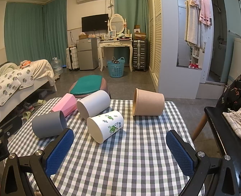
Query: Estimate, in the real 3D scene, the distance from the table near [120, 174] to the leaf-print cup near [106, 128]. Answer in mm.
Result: 110 millimetres
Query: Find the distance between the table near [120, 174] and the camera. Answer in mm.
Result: 191 millimetres
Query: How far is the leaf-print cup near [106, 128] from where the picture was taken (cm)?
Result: 24.8 centimetres
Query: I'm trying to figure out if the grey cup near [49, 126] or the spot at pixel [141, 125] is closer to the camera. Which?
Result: the grey cup near [49, 126]
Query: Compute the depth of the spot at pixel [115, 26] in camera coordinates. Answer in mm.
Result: 2270 millimetres
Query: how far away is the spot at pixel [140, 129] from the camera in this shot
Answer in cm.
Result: 30.7 centimetres
